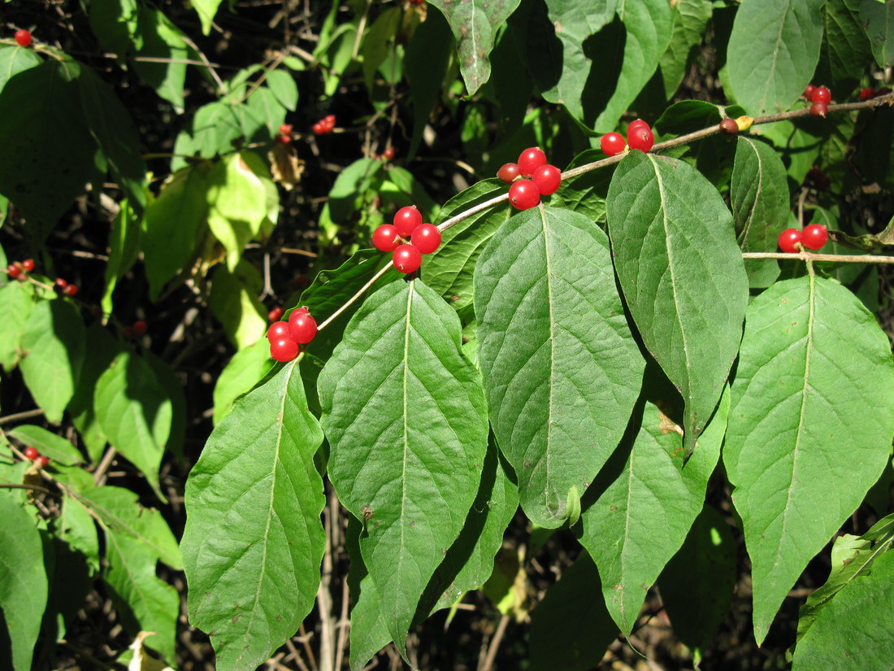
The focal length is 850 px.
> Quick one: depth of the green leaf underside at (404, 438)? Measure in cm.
approximately 16.7 centimetres
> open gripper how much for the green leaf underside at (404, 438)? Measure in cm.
approximately 3.0 centimetres
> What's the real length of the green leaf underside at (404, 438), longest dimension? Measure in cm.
approximately 7.2 centimetres
